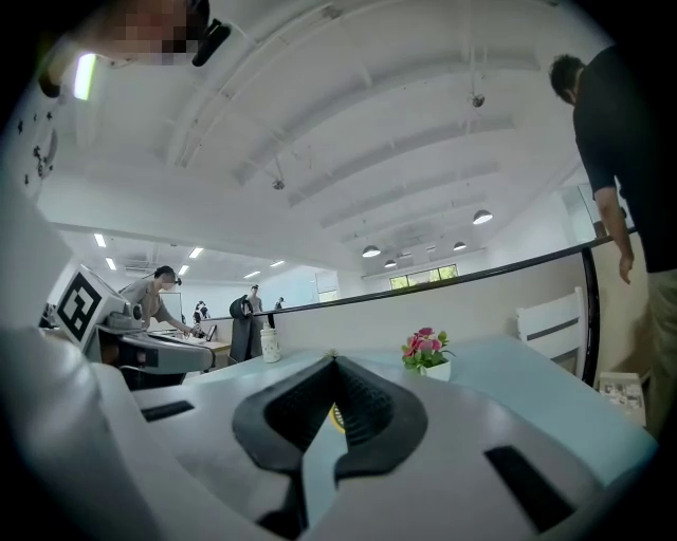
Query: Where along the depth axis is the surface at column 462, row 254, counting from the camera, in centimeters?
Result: approximately 465.3 cm
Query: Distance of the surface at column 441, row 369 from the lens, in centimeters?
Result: approximately 28.8 cm
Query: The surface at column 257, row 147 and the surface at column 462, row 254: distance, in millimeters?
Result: approximately 6371 mm
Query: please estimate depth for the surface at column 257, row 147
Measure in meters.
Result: approximately 2.065 m
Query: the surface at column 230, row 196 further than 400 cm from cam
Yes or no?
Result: no
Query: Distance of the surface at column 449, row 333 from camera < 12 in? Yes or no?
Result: no
